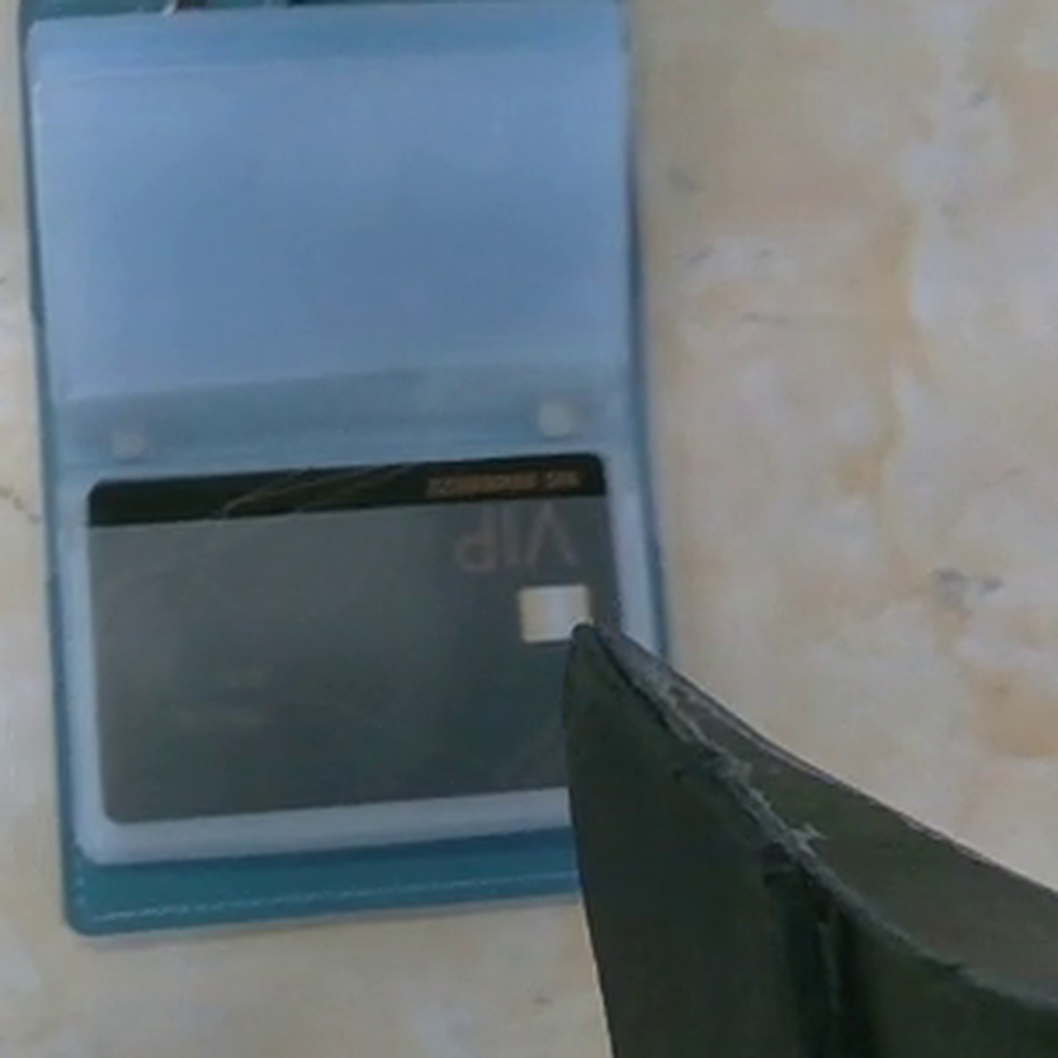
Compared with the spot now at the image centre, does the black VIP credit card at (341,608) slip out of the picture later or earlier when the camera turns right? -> earlier
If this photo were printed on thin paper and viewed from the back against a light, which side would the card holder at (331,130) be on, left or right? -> right
